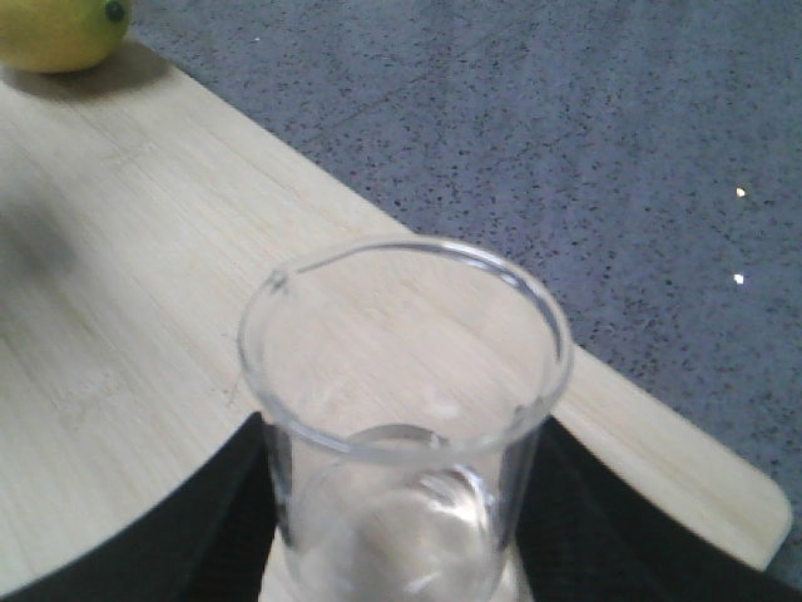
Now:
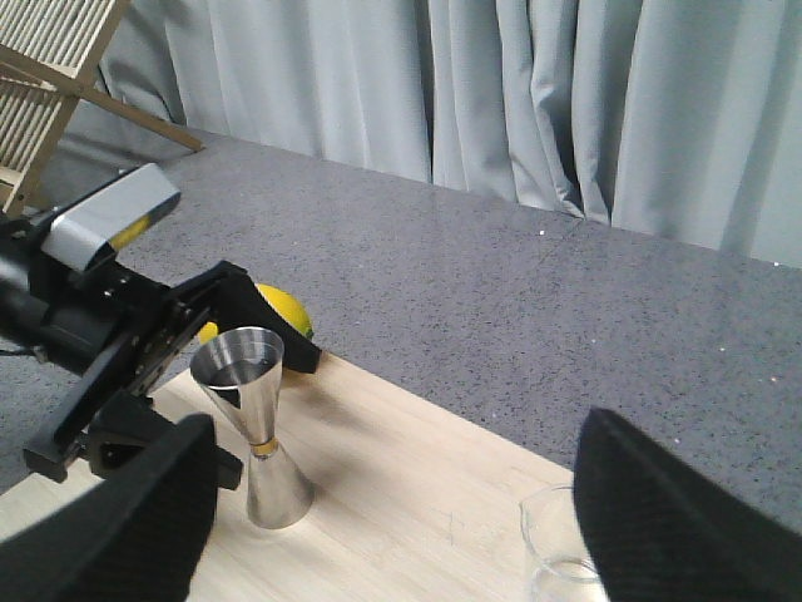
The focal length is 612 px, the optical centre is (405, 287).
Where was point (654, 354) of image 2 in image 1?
[735, 135]
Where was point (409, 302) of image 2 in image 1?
[347, 21]
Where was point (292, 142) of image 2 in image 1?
out of view
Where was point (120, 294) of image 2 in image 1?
moved
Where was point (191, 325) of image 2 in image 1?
moved
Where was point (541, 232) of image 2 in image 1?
out of view
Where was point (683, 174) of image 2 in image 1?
out of view
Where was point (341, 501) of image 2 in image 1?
[69, 295]
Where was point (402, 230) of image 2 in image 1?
out of view
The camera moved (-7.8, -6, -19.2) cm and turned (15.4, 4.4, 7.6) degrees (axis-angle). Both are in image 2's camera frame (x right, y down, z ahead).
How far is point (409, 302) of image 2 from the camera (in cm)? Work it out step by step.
Same point in image 1: (347, 21)
Lens distortion: small
With the camera's turn undone = (347, 21) rotated by (-15.4, -4.4, -7.6) degrees = (283, 210)
Disparity in x = 283 - 409 = -126 px
Pixels from centre = 283 - 405 = -122 px
Depth = (focal length × move right - pixels from centre × move ahead) / disparity = (612 × (-7.8) - (-122) × (-19.2)) / (-126) = (-4773.6 - 2342.4) / (-126) = -7116 / (-126) = 56.5 cm
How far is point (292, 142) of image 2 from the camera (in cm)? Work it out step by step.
Same point in image 1: out of view, so can't triangulate
Depth by eye ≈ 90.5 cm
